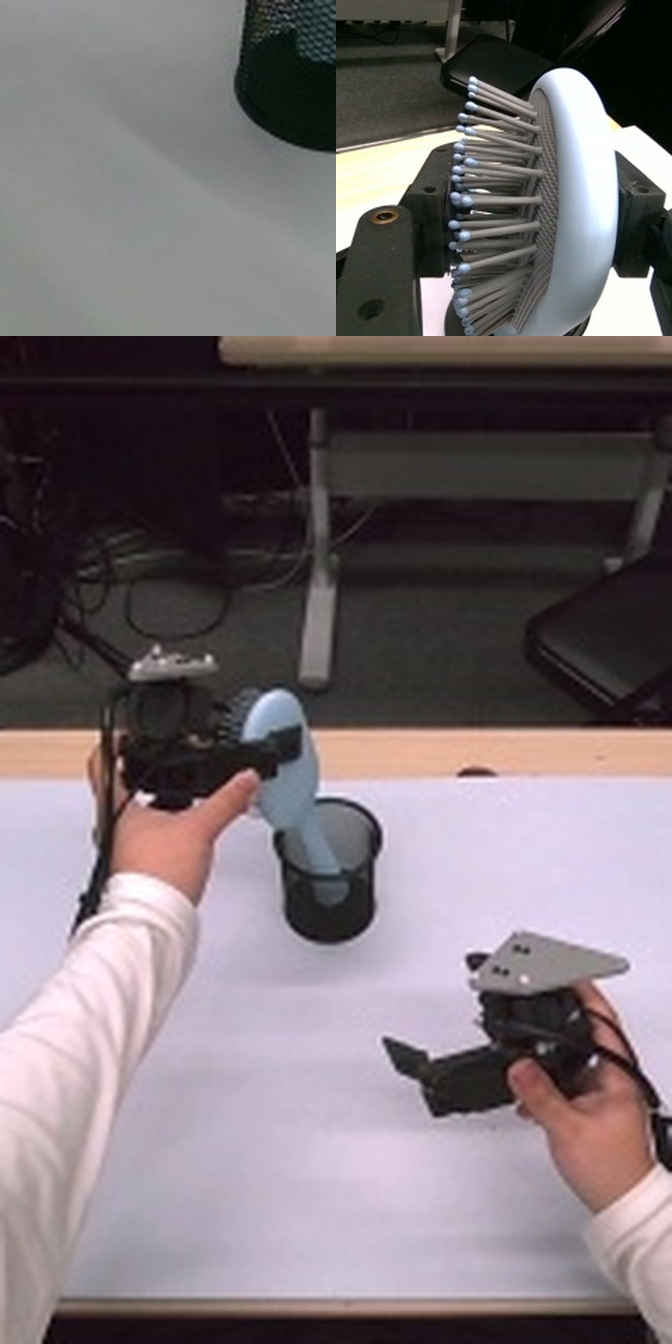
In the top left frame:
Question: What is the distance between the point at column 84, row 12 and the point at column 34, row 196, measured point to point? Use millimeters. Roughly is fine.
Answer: 133 mm

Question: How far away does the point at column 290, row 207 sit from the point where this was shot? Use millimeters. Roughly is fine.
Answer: 237 mm

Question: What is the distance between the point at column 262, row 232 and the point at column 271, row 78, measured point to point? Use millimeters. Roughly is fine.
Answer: 64 mm

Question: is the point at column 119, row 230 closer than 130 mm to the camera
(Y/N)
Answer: N

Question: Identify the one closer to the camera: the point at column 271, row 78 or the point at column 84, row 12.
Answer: The point at column 271, row 78

